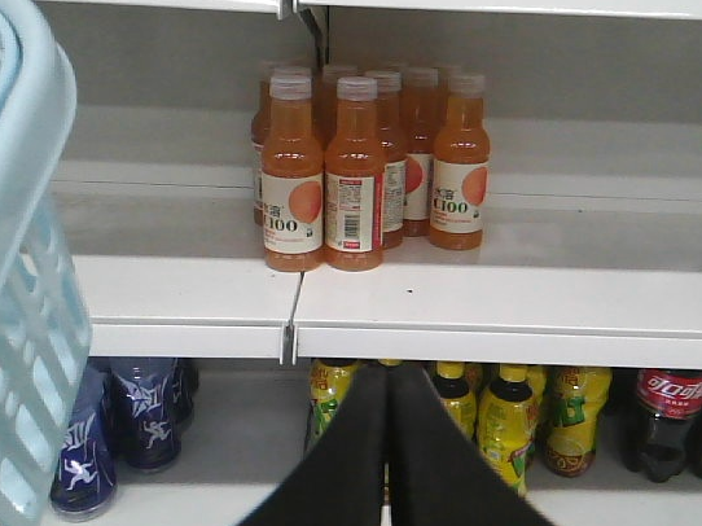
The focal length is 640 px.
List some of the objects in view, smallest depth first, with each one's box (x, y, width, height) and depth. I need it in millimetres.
- orange juice bottle: [262, 74, 62, 198]; 636 mm
- orange juice bottle: [325, 76, 61, 195]; 645 mm
- orange juice bottle: [317, 63, 40, 78]; 664 mm
- orange juice bottle: [365, 70, 42, 179]; 683 mm
- yellow drink bottle: [477, 364, 61, 132]; 700 mm
- orange juice bottle: [430, 74, 60, 176]; 712 mm
- dark blue bottle: [51, 365, 66, 156]; 724 mm
- orange juice bottle: [402, 67, 37, 170]; 741 mm
- orange juice bottle: [250, 61, 31, 164]; 745 mm
- orange juice bottle: [435, 63, 26, 64]; 755 mm
- dark blue bottle: [110, 358, 70, 115]; 769 mm
- yellow drink bottle: [544, 367, 67, 110]; 780 mm
- dark blue bottle: [172, 358, 25, 75]; 867 mm

